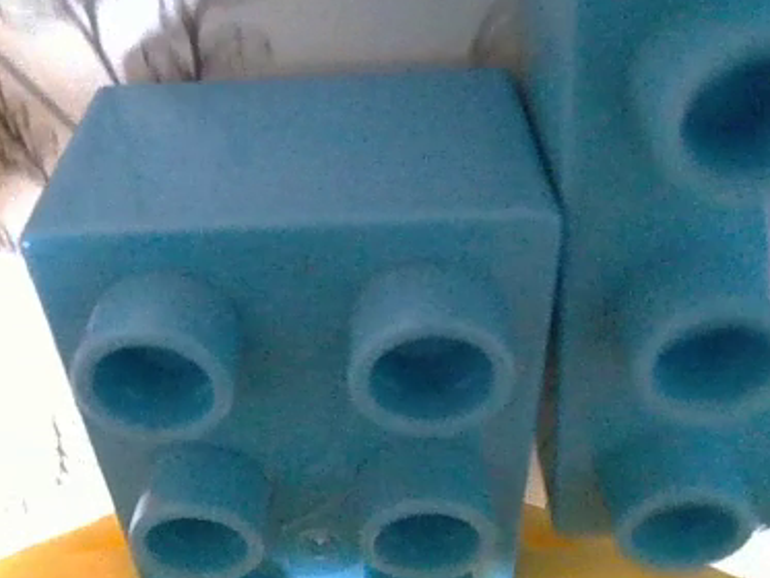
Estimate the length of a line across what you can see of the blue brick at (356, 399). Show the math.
Actual size ≈ 3.0 cm
Endpoints: (75, 399), (537, 399)
Size in the image = 537 - 75 = 462 px
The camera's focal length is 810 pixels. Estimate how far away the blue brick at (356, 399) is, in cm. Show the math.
Distance = focal length * actual size / size in the image = 810 * 3.0 / 462 = 5.3 cm
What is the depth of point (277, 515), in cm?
6.2
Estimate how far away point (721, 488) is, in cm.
5.3
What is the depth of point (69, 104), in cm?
6.5
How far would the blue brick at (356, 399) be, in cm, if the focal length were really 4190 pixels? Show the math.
Distance = focal length * actual size / size in the image = 4190 * 3.0 / 462 = 27.2 cm
